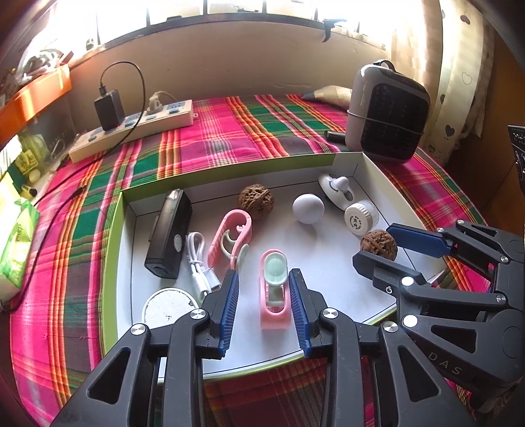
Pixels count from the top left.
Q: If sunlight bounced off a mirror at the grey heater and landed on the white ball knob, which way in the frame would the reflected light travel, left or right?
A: left
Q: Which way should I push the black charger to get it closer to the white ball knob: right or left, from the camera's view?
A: right
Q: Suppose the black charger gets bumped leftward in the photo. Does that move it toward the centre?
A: no
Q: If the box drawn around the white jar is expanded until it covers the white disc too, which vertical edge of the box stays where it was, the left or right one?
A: right
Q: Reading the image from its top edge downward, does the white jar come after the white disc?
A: no
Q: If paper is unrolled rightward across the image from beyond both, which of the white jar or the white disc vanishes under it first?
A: the white disc
